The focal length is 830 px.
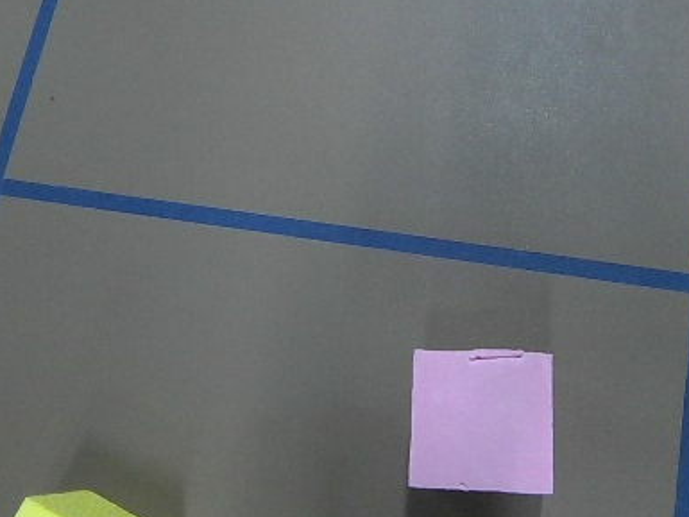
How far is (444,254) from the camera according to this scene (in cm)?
44.1

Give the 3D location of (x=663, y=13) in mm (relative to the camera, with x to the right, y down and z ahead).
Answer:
(180, -139, 447)

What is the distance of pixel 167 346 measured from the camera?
45.7 centimetres

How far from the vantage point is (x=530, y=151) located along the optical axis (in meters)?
0.444

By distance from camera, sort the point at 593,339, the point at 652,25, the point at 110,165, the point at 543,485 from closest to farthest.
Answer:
1. the point at 543,485
2. the point at 593,339
3. the point at 652,25
4. the point at 110,165

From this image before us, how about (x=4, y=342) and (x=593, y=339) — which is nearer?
(x=593, y=339)

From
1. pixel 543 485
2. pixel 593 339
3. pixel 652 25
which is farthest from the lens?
pixel 652 25

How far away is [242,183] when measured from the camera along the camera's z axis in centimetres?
46.9

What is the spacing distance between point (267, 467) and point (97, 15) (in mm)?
286

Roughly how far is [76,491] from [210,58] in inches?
9.69

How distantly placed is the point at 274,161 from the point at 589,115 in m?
0.177

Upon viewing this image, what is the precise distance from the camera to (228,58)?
0.487 m

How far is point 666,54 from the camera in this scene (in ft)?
1.449

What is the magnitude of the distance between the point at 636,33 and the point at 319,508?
1.014ft

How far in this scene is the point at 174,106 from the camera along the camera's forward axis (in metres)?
0.486

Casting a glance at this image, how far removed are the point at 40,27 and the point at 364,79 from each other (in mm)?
202

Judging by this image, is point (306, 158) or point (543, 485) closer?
point (543, 485)

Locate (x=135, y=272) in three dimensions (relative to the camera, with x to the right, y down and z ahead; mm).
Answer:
(-114, 7, 469)

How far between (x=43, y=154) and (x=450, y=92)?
23.7cm

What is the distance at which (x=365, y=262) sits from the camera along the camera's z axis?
447mm

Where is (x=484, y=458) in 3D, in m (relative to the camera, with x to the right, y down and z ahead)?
(0.060, 0.086, 0.357)

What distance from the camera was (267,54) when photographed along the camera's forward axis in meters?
0.483

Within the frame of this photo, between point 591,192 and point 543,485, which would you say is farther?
point 591,192
